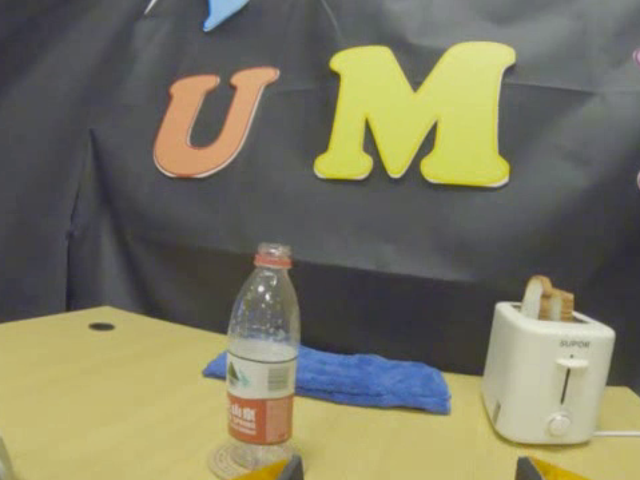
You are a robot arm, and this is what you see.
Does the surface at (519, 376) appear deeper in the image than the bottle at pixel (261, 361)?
Yep.

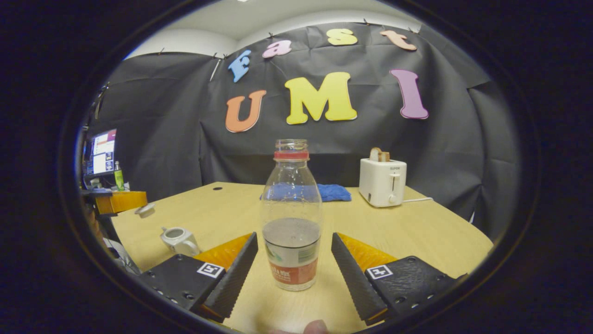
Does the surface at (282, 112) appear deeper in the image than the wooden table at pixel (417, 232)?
Yep.

